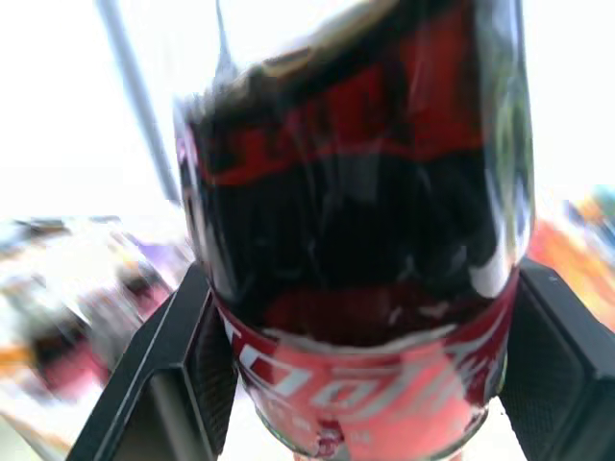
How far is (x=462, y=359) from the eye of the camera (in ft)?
0.20

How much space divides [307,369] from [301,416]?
0.01m

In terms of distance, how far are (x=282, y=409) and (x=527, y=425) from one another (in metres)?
0.04

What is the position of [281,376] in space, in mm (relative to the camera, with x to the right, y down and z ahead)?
(-3, 24, 60)

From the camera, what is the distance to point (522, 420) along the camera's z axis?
6.6cm

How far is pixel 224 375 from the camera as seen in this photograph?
6.8 cm

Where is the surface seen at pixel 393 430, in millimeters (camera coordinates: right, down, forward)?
(15, 33, 62)

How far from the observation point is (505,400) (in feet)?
0.23

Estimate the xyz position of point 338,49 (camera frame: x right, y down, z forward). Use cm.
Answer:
(0.5, -2.4, 5.0)

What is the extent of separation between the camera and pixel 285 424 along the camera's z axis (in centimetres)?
6.5

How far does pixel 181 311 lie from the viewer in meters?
0.07

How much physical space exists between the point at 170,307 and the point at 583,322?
69 mm

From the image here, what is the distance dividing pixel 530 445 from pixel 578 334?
0.02m

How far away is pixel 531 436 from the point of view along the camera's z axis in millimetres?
64

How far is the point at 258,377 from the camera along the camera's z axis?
64mm

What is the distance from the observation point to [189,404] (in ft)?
0.20
